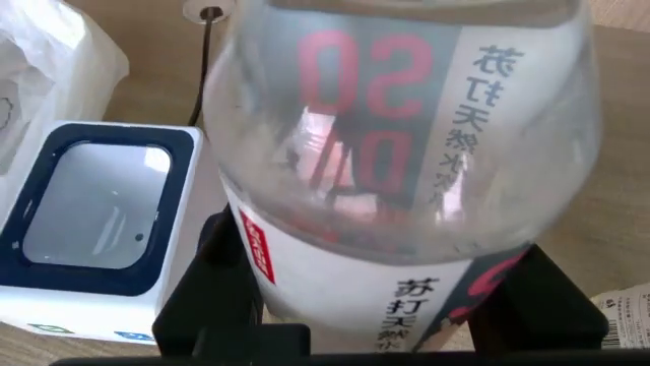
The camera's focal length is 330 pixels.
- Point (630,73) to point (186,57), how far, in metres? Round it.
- ~0.43 metres
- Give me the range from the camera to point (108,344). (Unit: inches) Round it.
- ~7 inches
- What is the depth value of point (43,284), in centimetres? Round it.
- ~15 centimetres
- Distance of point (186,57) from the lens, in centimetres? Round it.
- ~32 centimetres
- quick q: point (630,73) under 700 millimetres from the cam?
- yep
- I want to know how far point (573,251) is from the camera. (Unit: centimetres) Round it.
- ~23 centimetres
